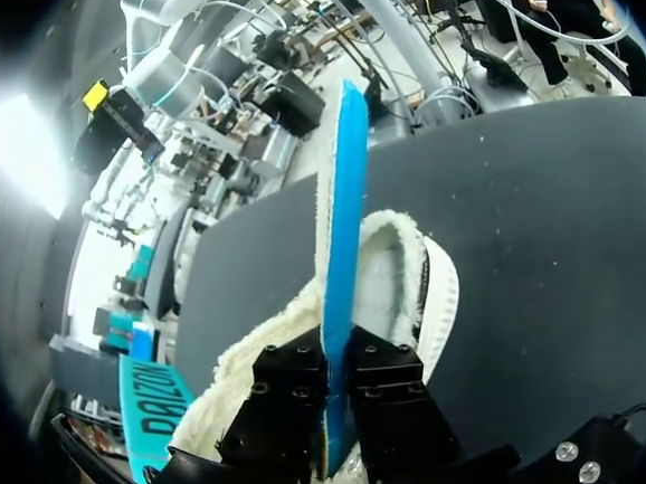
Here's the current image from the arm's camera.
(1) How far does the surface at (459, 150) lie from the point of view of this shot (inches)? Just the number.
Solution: 6.7
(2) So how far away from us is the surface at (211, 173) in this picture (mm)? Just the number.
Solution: 3147
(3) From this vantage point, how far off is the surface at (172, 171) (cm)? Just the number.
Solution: 295.6
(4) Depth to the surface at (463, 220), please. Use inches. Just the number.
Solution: 5.9
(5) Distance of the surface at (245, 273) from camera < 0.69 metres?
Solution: Yep.
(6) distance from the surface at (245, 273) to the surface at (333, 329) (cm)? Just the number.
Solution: 28.1
